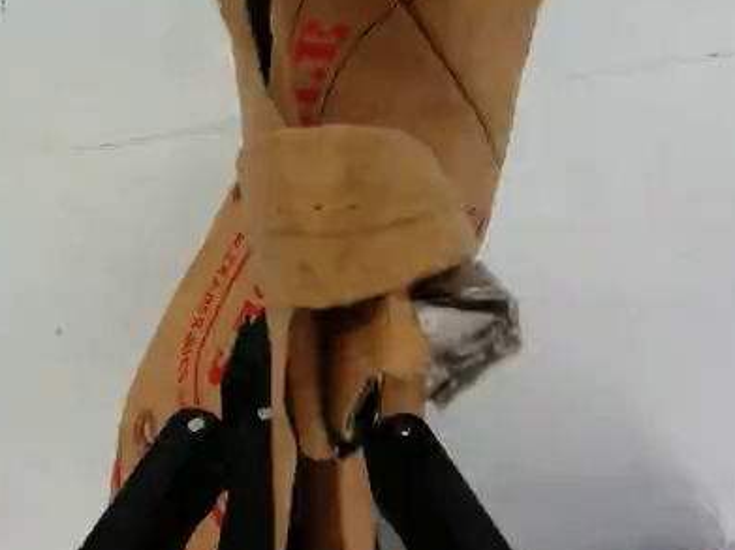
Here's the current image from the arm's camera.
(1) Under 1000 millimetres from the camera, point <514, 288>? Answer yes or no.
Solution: Yes.
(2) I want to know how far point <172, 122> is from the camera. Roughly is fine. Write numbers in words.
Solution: Six hundred ninety-five millimetres.
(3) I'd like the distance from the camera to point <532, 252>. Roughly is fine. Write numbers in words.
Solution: Six hundred ninety-seven millimetres.
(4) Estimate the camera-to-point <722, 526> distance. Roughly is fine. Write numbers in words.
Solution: Seven hundred twenty-one millimetres.
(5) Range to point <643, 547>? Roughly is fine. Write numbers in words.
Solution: Seven hundred twenty-seven millimetres.
